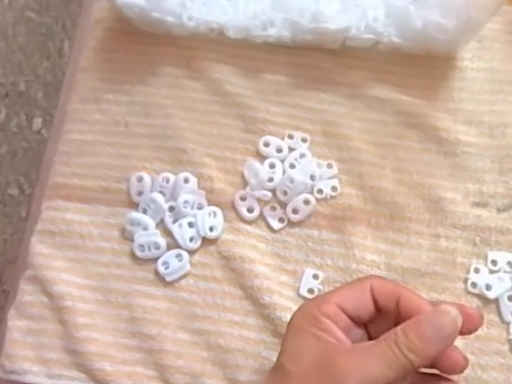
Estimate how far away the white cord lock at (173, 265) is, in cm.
36.9
